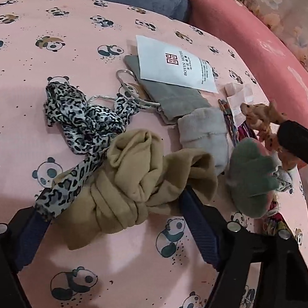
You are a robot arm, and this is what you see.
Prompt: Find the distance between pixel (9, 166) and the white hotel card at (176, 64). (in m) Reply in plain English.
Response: About 0.201 metres, straight-line.

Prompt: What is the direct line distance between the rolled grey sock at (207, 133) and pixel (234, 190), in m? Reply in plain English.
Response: Just about 0.065 metres.

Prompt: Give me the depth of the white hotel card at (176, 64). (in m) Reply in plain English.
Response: Roughly 0.210 metres from the viewpoint.

